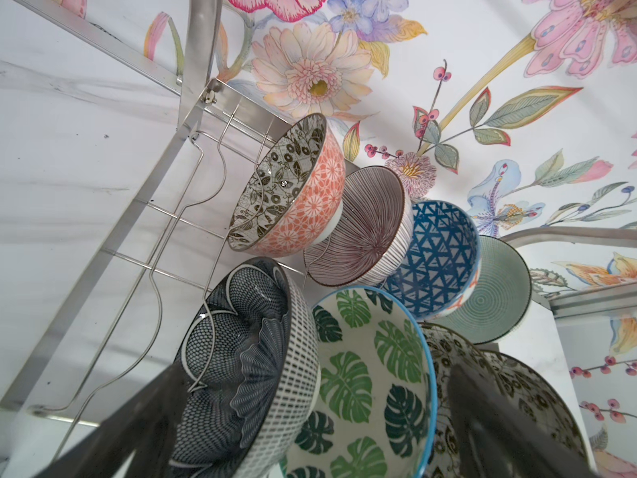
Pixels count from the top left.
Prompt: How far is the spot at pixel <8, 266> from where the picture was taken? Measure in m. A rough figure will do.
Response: 0.18 meters

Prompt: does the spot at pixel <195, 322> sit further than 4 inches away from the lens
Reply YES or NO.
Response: YES

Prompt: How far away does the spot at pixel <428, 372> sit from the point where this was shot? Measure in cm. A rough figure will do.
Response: 14 centimeters

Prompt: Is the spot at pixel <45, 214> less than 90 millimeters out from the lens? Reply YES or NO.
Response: NO

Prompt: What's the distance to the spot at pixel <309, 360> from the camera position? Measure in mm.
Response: 128 millimeters

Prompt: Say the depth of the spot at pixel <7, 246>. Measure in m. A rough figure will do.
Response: 0.18 meters

